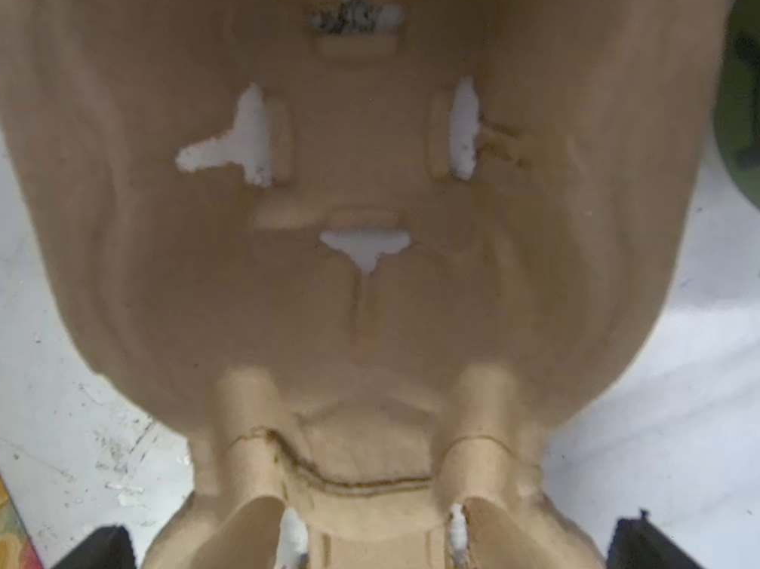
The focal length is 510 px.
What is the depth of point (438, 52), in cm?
11.3
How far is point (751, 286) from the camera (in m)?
0.128
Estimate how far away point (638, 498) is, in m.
0.148
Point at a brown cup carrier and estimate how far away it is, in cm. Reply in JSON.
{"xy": [352, 52], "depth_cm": 11.2}
